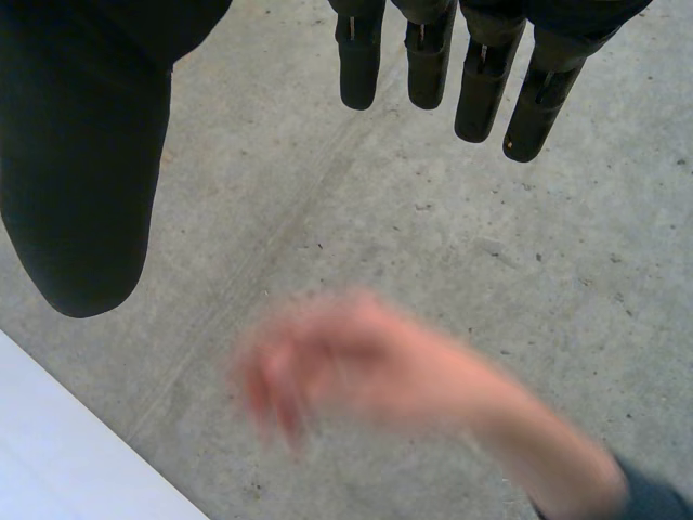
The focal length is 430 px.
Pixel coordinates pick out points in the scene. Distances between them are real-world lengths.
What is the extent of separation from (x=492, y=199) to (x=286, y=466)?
51.1 centimetres

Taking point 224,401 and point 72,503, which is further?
point 224,401

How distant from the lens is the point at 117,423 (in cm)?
67.0

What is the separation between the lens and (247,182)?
730 mm

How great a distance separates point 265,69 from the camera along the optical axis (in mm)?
773

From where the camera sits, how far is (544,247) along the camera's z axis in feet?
2.119

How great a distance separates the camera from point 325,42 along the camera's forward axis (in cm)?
77.0

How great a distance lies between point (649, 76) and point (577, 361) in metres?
0.476

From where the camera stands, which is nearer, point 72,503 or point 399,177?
point 72,503

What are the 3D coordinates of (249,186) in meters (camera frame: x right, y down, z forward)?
(-0.159, -0.119, 0.728)

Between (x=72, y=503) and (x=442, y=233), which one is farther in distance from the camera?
(x=442, y=233)

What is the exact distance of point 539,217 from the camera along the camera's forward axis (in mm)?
656

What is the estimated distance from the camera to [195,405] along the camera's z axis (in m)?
0.661

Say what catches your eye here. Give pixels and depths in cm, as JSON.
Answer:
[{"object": "concrete floor", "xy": [543, 239], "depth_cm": 64.8}]

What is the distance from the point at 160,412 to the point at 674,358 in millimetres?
761

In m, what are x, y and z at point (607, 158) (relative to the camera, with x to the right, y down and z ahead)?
(0.416, -0.153, 0.663)

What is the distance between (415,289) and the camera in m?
0.656

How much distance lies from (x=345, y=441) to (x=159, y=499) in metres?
0.271
